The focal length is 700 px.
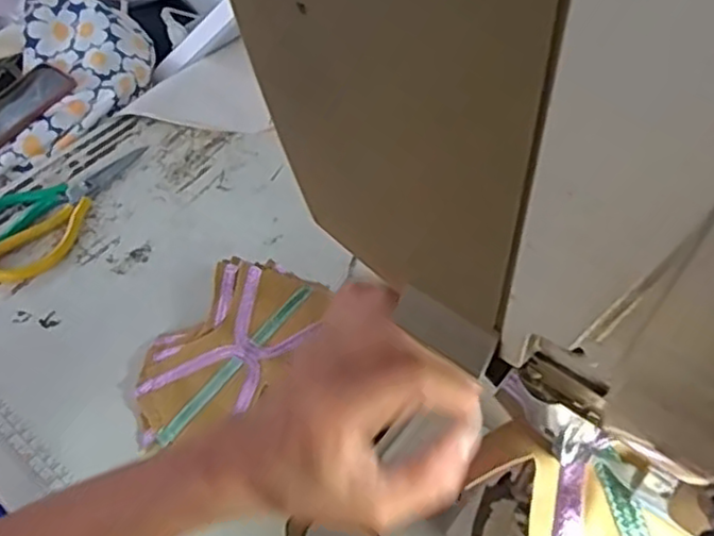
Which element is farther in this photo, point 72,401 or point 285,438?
point 72,401

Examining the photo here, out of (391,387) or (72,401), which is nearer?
(391,387)

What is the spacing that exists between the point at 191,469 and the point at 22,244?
366 millimetres

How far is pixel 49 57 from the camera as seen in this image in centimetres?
75.0

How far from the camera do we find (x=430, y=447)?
287mm

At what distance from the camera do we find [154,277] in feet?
1.91

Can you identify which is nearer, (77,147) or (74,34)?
(77,147)

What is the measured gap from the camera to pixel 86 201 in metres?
0.62

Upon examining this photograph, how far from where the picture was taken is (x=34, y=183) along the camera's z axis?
643 millimetres

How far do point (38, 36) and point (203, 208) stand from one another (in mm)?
323

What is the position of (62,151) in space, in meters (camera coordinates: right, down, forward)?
(-0.302, -0.119, 0.684)

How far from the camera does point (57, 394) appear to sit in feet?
1.66

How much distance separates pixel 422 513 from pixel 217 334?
26.1 centimetres

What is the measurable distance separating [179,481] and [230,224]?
0.33 metres

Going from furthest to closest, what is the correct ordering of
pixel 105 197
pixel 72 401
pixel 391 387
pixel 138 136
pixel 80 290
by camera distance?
pixel 138 136 → pixel 105 197 → pixel 80 290 → pixel 72 401 → pixel 391 387

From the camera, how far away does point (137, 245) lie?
23.69 inches

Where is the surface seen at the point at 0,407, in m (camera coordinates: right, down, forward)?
(-0.263, 0.103, 0.491)

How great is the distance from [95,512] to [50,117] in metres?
0.49

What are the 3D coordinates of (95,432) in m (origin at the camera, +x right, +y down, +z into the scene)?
(-0.188, 0.118, 0.488)

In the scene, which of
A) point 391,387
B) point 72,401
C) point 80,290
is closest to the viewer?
point 391,387

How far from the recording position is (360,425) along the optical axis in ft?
0.89

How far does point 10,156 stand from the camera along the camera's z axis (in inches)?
26.48

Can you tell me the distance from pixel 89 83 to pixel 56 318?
0.963 feet
